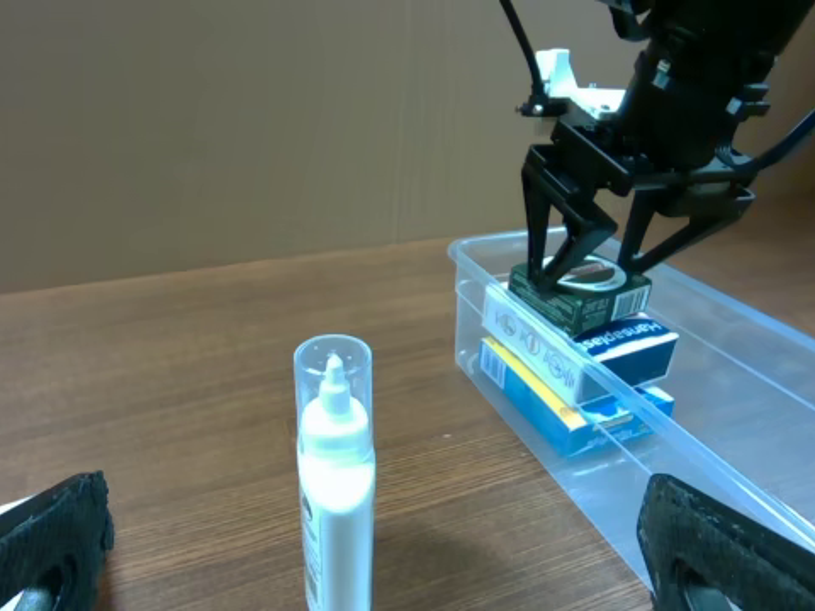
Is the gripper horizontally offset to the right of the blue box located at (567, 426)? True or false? False.
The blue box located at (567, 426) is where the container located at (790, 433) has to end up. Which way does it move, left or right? Left.
